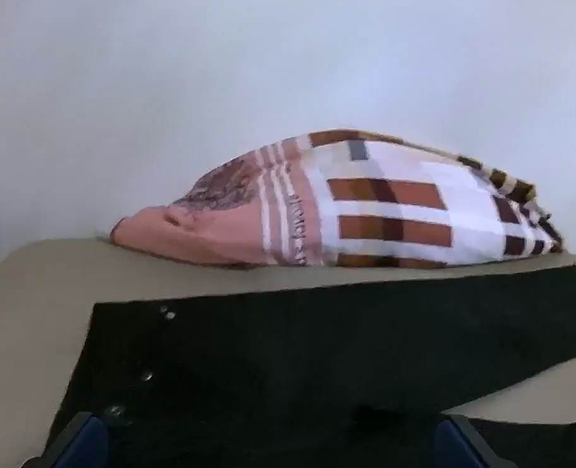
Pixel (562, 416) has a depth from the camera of 11.4 in.
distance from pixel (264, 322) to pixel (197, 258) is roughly 6.9 in
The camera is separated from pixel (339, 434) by 10.8 in.
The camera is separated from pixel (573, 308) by 17.9 in.
